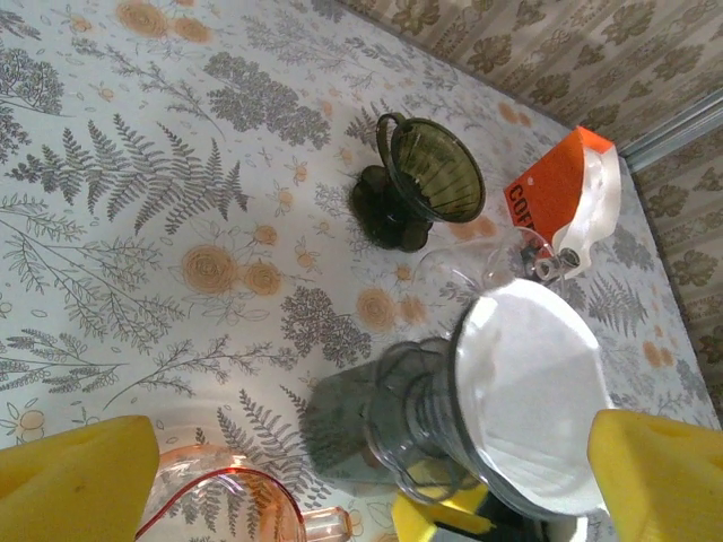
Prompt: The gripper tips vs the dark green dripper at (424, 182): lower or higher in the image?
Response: The gripper tips are lower in the image.

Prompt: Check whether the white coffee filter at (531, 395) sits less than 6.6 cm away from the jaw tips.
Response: no

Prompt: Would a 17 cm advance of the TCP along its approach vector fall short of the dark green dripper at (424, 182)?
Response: yes

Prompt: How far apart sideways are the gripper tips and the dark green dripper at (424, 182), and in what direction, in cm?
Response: Probably 5.6 cm right.

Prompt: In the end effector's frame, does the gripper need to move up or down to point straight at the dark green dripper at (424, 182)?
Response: In the end effector's frame, the vertical direction toward the dark green dripper at (424, 182) is down.

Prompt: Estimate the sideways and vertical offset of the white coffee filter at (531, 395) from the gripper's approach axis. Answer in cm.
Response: Move the gripper 7.4 cm right and 6.8 cm down.

